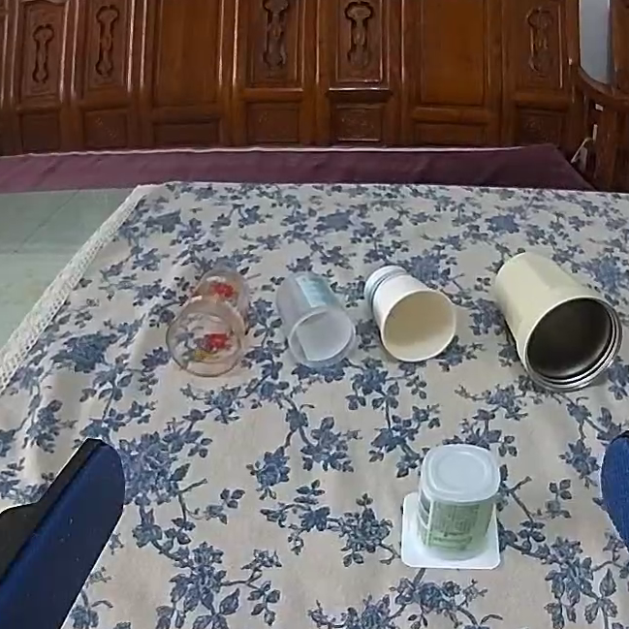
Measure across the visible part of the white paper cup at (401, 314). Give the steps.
Actual size ≈ 6.8 cm
Opposite edges: (375, 324), (447, 298)
Size in pixels = √((447 - 375)² + (324 - 298)²) = 77 px
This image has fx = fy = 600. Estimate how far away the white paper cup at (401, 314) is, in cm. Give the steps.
Depth = focal length · actual size / size in pixels = 600 · 6.8 / 77 = 53.0 cm
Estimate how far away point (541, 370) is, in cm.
50.6
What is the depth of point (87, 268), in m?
0.673
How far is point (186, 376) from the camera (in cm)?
50.5
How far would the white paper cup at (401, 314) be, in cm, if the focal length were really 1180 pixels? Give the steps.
Depth = focal length · actual size / size in pixels = 1180 · 6.8 / 77 = 104.2 cm
